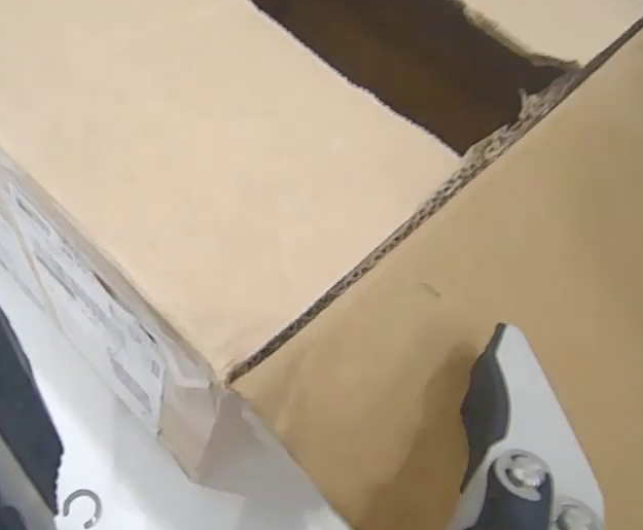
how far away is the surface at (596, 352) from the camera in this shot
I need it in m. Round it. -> 0.16 metres from the camera.
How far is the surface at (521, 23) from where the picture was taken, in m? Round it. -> Looks like 0.22 metres.
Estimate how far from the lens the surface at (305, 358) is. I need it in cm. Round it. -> It's 12 centimetres away.
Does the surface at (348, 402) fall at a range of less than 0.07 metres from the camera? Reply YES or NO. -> NO
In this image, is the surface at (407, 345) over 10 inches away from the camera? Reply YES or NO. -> NO
